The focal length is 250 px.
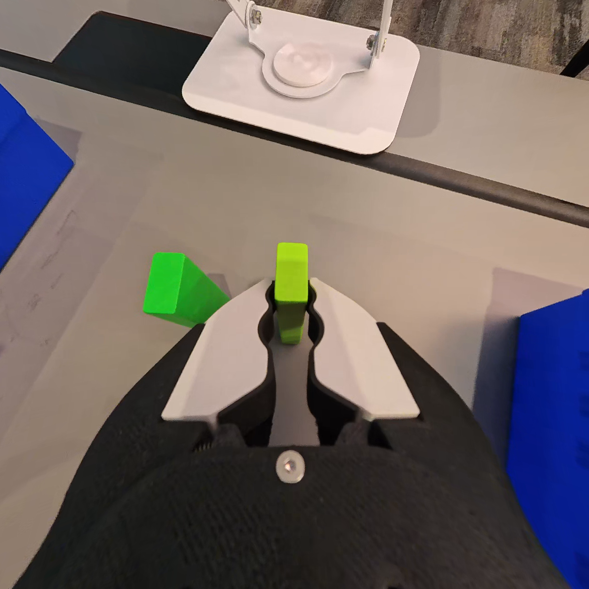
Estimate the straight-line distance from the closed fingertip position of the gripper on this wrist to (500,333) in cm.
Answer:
17.1

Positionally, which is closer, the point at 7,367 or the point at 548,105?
the point at 7,367

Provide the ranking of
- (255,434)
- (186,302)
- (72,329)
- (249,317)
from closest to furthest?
(249,317)
(186,302)
(255,434)
(72,329)

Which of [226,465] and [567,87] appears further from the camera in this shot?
[567,87]

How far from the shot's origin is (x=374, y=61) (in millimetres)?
265

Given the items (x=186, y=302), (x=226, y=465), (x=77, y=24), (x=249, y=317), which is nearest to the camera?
(x=226, y=465)

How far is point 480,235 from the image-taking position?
214 millimetres

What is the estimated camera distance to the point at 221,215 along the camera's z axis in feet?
0.73

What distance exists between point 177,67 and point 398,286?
1.100ft

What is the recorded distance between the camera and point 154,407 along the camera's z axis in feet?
0.21

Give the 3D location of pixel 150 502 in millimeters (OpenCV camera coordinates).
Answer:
(-26, 38, 45)

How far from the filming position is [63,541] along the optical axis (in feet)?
0.14

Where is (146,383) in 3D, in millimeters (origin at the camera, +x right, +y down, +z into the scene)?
(-43, 26, 72)

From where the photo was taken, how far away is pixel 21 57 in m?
0.28

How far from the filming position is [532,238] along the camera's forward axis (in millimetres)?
212

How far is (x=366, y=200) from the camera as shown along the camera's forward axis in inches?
8.87

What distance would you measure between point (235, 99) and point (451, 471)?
12.87 inches

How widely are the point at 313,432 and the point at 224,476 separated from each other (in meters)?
0.14

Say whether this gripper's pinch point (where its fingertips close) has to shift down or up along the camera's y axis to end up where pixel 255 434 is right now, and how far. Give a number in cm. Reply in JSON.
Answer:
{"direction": "down", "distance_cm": 10.6}

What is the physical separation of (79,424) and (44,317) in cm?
9.2

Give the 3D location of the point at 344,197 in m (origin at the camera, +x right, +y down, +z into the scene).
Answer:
(0.045, -0.089, 0.227)

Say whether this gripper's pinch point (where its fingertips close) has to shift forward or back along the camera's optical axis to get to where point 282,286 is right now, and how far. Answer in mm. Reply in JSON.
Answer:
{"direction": "back", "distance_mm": 37}

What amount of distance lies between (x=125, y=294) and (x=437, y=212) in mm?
279

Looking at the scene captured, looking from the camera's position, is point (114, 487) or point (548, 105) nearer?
point (114, 487)

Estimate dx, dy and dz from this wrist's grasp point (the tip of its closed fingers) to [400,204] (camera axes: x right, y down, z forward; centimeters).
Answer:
(9.7, -7.5, 7.8)

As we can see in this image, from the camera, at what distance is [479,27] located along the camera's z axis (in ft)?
4.36

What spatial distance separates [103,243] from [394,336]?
0.820 feet
